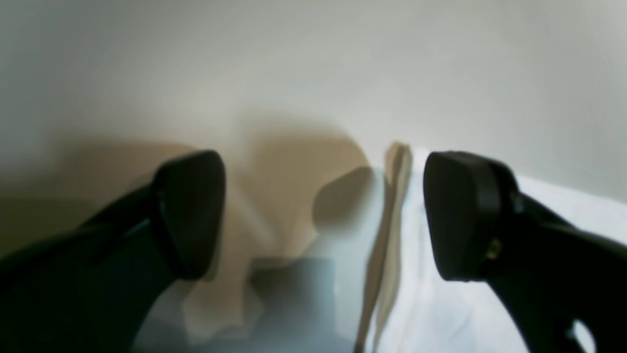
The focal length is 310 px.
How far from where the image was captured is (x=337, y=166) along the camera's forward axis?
0.13 meters

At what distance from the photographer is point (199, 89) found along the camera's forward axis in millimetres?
124

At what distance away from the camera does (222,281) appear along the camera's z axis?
0.12 metres

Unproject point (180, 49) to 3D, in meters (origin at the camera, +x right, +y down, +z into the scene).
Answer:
(-0.052, -0.050, 0.125)

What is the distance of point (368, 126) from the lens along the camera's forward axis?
0.445 ft

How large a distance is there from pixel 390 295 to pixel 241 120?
0.315 ft

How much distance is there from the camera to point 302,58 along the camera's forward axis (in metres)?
0.13

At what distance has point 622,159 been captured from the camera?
0.530 ft

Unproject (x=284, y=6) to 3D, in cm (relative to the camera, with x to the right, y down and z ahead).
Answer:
(-1.2, -7.3, 13.4)

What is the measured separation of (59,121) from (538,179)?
21.0 centimetres

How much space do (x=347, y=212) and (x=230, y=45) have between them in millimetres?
84

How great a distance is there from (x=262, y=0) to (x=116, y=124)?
7.7cm

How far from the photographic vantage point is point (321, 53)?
0.14m

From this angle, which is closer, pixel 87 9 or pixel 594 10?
pixel 87 9

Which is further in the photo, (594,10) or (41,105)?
(594,10)

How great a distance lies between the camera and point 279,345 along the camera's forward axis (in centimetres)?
12.0

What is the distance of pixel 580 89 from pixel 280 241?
181 mm

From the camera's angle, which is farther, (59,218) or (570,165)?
(570,165)

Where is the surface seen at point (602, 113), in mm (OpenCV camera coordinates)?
(163, -36, 162)

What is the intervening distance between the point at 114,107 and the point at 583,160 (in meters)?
0.22

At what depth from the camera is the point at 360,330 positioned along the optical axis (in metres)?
0.12
